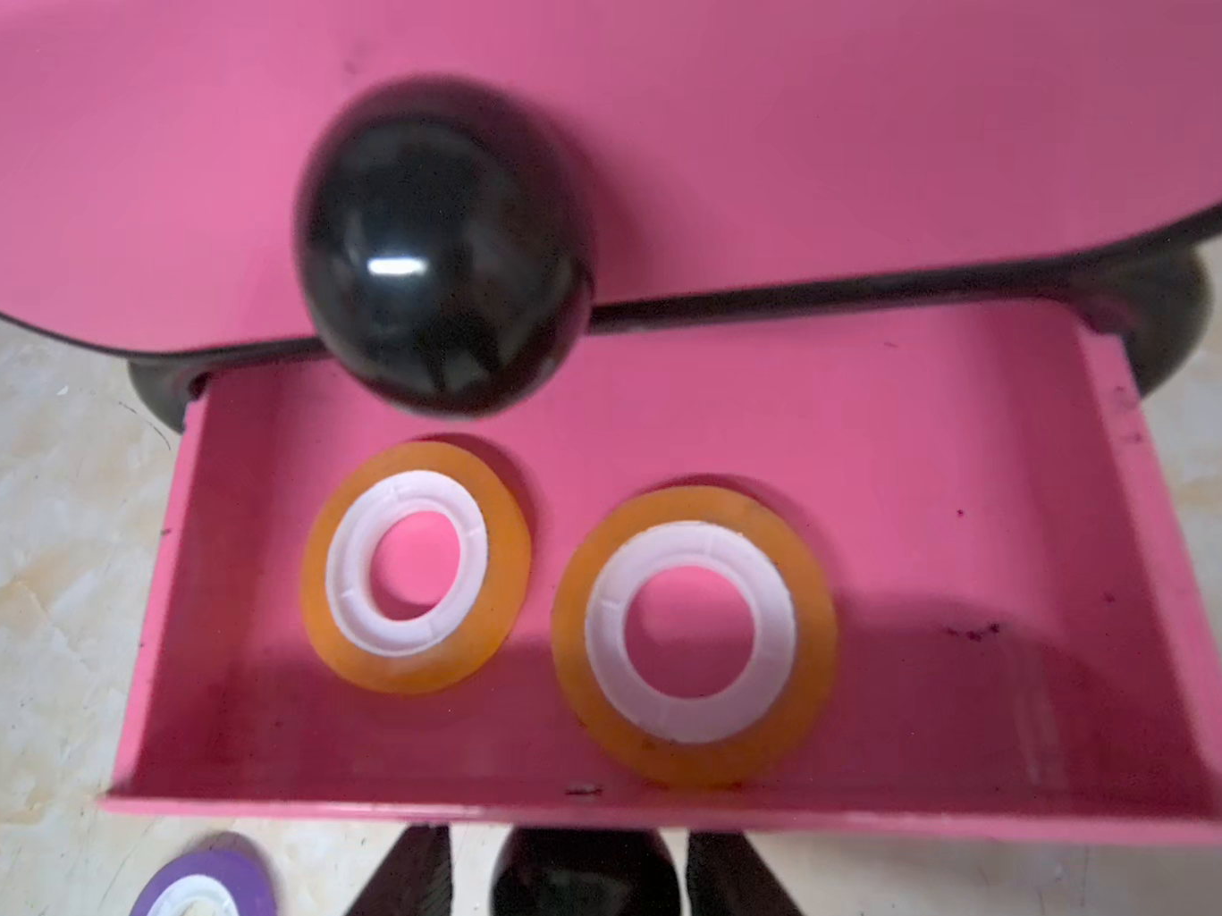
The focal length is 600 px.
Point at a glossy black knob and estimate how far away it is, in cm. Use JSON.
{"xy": [439, 225], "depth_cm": 5.6}
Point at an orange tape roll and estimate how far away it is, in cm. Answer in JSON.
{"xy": [408, 657], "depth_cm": 12.9}
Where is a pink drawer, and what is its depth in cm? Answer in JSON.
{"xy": [945, 441], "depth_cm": 11.5}
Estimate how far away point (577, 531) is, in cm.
13.2
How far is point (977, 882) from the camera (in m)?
0.162
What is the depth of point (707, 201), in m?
0.073
